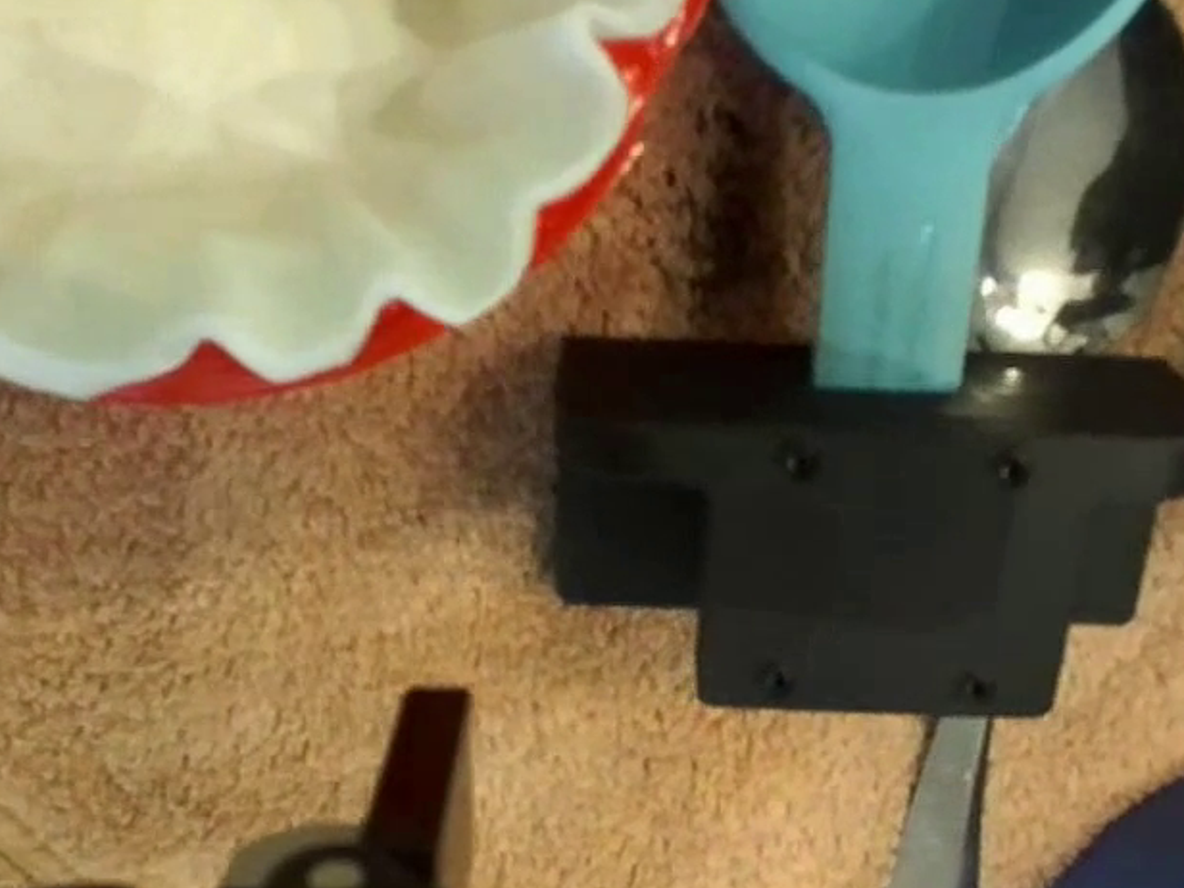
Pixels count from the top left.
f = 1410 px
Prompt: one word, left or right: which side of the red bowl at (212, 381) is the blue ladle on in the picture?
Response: Right.

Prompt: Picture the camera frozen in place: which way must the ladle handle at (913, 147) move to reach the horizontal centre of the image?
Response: Left.

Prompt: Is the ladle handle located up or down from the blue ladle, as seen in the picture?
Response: Down.

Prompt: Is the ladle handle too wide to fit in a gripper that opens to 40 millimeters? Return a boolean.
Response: False

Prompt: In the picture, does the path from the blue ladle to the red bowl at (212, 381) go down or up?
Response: Down.

